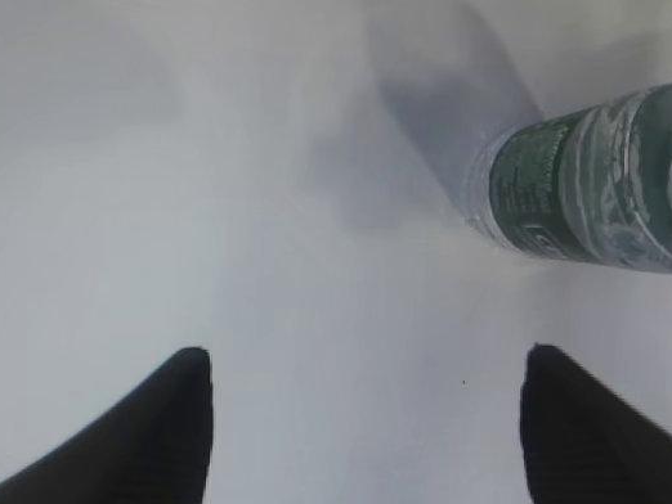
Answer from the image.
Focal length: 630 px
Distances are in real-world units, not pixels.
Distance, pixel (323,260) to pixel (270,494)? Answer: 9.9 centimetres
Could you tell me how far apart pixel (247,225) and pixel (563,36) really are? Answer: 16.6 centimetres
Quick one: depth of pixel (184,406)? Answer: 10.3 centimetres
distance from pixel (216,495) to pixel (184,406)? Answer: 17.9 centimetres
How far does the camera sit from pixel (563,36)? Answer: 28.2 centimetres
Distance of pixel (216,495) from the lens? Answer: 26.4 centimetres
Estimate the camera's range to pixel (337,117). Answer: 26.5 centimetres
Could you check if pixel (323,260) is closer to the camera than 60 centimetres? Reply YES or NO. Answer: YES
